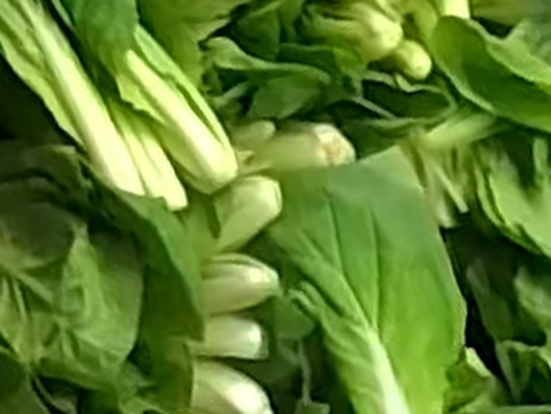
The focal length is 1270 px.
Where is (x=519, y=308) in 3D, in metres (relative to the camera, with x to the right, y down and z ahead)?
(0.097, 0.040, 0.502)

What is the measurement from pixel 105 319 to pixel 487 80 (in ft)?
0.650

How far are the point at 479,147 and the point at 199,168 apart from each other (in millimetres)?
132

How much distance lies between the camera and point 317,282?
480 mm

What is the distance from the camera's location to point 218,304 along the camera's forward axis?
49.3 centimetres

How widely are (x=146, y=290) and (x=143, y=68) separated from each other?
0.282 feet

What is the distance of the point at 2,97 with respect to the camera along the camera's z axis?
1.876 ft

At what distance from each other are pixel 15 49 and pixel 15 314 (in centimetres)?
10.2

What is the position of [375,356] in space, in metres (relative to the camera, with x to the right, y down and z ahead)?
(0.037, 0.055, 0.469)

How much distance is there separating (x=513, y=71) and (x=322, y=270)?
0.122 m

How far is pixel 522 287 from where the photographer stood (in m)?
0.502

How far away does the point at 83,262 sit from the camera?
0.461m

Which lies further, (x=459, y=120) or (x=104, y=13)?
(x=459, y=120)

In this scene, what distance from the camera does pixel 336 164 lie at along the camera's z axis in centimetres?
51.0

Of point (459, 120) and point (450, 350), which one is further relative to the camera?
point (459, 120)

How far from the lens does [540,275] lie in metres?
0.506

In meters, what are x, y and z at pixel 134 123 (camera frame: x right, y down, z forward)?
(-0.053, -0.032, 0.486)

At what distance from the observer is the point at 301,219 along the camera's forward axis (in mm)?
500

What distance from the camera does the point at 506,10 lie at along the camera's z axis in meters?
0.576

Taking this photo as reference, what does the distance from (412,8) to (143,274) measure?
0.192 meters
